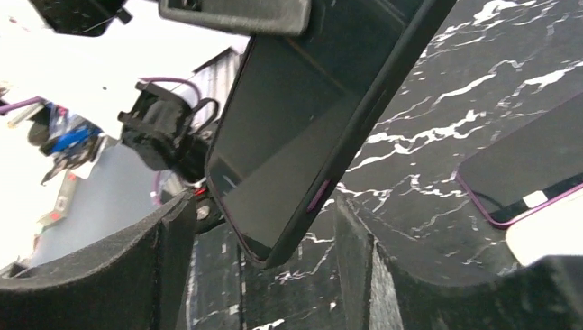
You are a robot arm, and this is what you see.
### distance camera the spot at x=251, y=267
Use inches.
roughly 16.6in

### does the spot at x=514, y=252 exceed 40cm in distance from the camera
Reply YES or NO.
NO

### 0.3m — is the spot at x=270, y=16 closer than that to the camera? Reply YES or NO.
YES

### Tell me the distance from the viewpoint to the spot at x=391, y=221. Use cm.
roughly 35.7cm

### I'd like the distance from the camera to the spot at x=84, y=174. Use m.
roughly 0.817m

